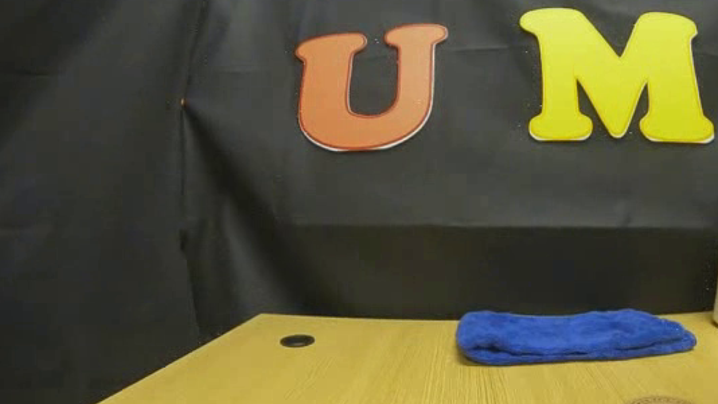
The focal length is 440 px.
the surface at (97, 146) farther than the surface at (545, 358) by ... 27.1cm
camera-to-surface at (482, 85) distance ... 68.1cm
depth offset the surface at (186, 32) relative to the surface at (511, 166) ... 23.0cm
farther item, the surface at (136, 54) vs the surface at (526, 151) ... The surface at (136, 54)
point-to-point distance the surface at (97, 146)–the surface at (186, 32) ... 37.3cm
the surface at (526, 151) to the surface at (482, 85) straight line ... 15.4cm
real distance the surface at (136, 54) to the surface at (545, 358) ... 96.0cm
